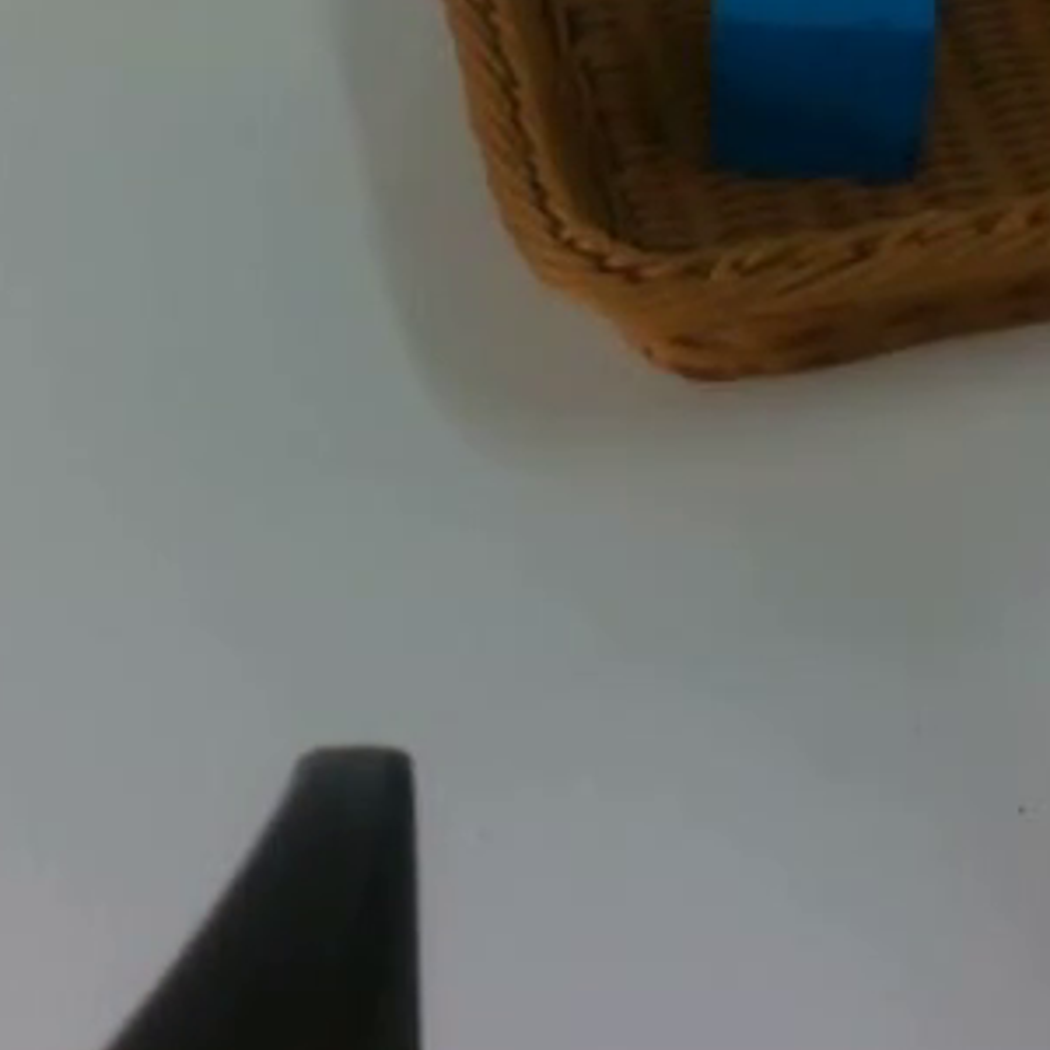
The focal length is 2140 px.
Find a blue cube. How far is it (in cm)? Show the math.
Pixel: (827, 1)
Edge pixels: (712, 33), (932, 33)
Span in the image = 932 - 712 = 220 px
Real span ~ 4.9 cm
Depth = focal length * real span / span in the image = 2140 * 4.9 / 220 = 47.7 cm
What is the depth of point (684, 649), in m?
0.450
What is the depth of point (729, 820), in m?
0.424
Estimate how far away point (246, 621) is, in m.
0.461
